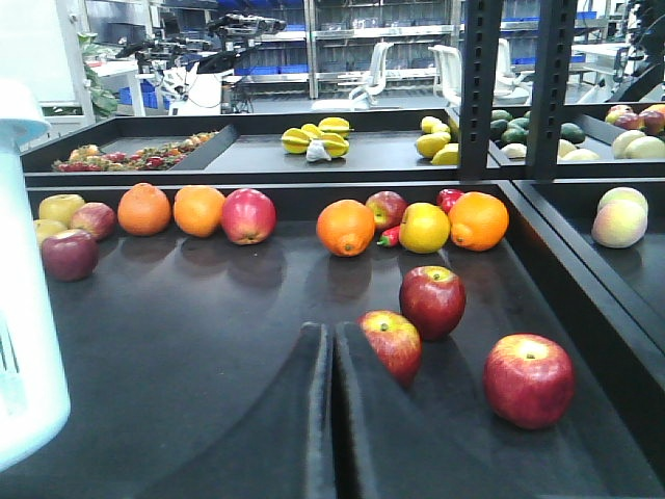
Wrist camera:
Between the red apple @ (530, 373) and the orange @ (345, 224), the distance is 41.4 centimetres.
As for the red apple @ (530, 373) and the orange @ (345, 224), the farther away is the orange.
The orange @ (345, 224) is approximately 9.3 centimetres in width.
